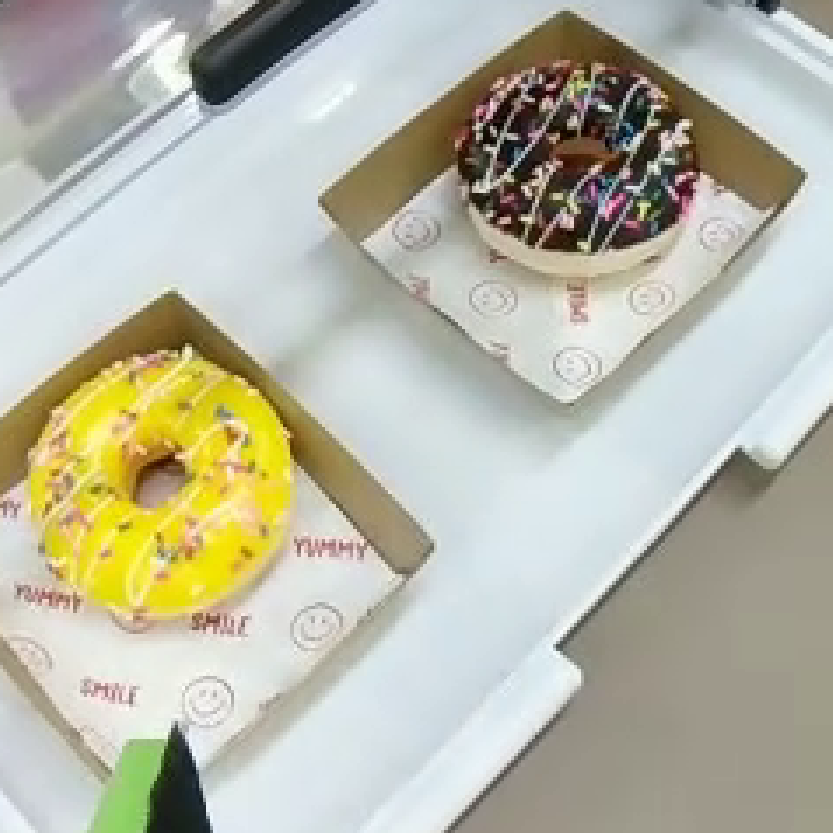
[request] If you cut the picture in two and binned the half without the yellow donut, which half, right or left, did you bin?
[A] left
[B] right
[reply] B
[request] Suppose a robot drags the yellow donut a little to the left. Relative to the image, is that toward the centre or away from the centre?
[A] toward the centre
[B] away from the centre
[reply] B
